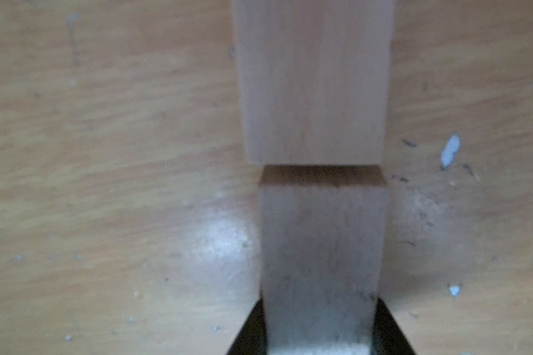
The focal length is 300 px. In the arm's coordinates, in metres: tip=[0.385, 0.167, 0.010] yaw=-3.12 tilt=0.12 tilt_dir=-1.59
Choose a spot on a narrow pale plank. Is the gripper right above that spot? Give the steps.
Narrow pale plank: pixel (311, 333)
Where the gripper would land: (313, 315)
Error right in the image ≈ -0.001 m
Error up in the image ≈ 0.012 m (measured in the arm's xy plane; from this camera angle, the point appears below the landing spot)
Image right, in the arm's axes = (cos(yaw), sin(yaw)) = (cos(-3.12), sin(-3.12)) = (-1.000, -0.022)
Image up, in the arm's axes = (-sin(yaw), cos(yaw)) = (0.022, -1.000)
Move = error right × image right + error up × image up = -0.001 × (-1.000, -0.022) + 0.012 × (0.022, -1.000) = (0.001, -0.012) m
Goal = tip + move = (0.385, 0.167) + (0.001, -0.012) = (0.386, 0.155) m
Distance to move = √(0.001² + (-0.012)²) = 0.012 m
Lined up (within 0.02 m)? 0.012 < 0.02, so yes
